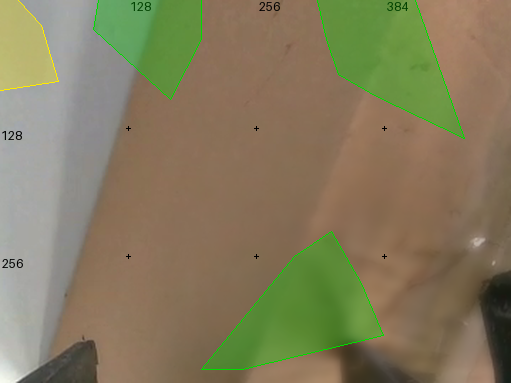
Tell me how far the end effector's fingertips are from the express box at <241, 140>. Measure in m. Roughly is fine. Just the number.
0.05
